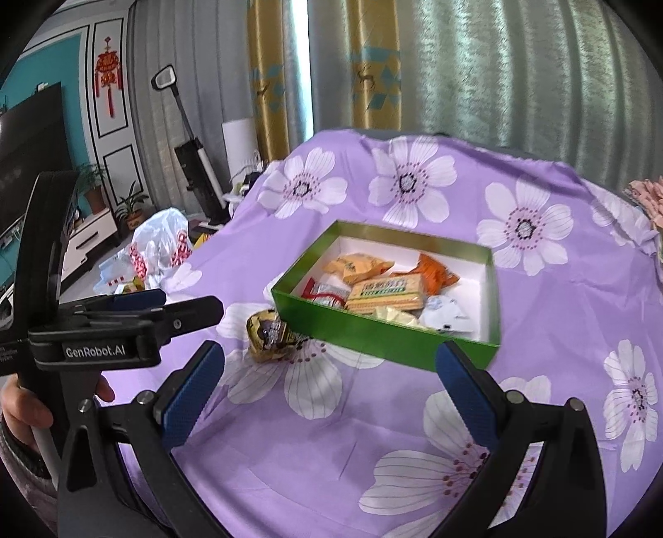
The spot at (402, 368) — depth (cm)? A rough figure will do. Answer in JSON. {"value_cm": 28}
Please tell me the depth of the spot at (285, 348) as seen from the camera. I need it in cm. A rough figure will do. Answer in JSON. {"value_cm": 29}
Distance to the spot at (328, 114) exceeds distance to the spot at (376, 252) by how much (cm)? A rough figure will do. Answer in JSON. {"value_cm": 51}
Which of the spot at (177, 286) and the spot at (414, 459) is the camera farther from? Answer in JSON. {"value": "spot at (177, 286)"}
